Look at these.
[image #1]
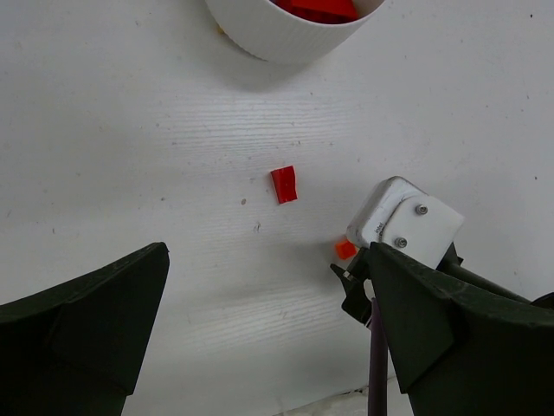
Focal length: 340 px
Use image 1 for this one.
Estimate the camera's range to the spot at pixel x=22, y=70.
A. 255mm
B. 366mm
A

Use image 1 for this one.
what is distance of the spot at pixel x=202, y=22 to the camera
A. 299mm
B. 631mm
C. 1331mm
A

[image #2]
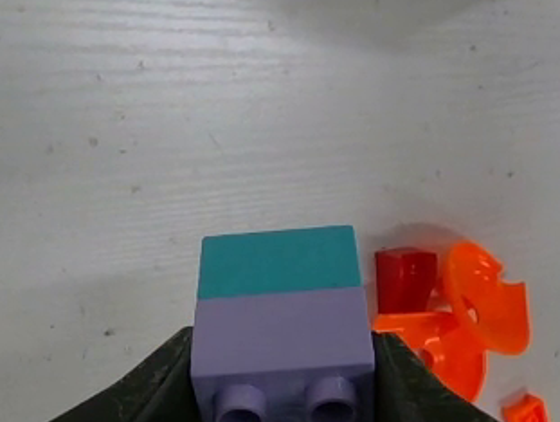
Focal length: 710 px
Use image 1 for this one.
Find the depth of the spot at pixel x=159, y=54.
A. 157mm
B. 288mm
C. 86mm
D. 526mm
B

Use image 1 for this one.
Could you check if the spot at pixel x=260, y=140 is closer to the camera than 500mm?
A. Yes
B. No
A

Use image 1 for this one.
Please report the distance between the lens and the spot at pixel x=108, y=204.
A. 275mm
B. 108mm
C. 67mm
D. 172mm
A

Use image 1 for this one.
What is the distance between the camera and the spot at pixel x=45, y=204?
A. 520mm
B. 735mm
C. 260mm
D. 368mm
C

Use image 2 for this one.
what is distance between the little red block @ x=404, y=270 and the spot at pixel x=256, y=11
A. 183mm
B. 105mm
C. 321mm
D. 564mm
B

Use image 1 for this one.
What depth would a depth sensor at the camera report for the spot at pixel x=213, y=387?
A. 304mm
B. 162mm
A

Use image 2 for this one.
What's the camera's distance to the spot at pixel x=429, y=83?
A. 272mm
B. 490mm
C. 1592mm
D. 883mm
A

